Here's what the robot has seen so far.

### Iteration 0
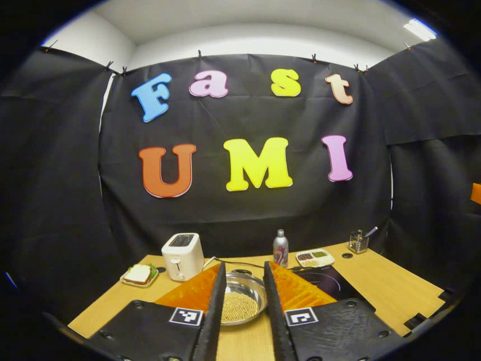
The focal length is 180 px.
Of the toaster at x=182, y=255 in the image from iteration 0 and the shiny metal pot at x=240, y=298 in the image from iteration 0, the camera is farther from the toaster.
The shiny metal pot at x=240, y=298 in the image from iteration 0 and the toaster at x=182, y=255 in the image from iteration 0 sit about 0.255 m from each other.

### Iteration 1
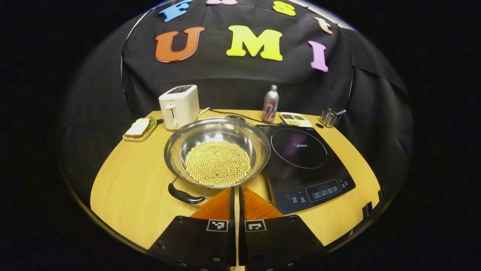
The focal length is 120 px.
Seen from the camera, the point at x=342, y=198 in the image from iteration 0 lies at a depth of 0.887 m.
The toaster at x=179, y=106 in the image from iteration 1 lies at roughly 0.373 m from the camera.
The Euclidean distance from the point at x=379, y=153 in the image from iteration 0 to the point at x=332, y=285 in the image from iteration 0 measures 0.942 m.
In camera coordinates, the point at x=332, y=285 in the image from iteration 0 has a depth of 0.388 m.
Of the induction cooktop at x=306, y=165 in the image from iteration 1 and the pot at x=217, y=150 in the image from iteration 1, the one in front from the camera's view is the induction cooktop.
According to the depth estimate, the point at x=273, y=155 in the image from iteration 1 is 0.297 m from the camera.
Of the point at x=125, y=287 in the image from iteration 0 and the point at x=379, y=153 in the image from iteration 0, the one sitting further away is the point at x=379, y=153 in the image from iteration 0.
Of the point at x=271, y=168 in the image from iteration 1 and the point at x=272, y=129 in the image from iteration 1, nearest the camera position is the point at x=271, y=168 in the image from iteration 1.
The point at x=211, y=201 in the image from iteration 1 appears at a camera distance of 0.107 m.
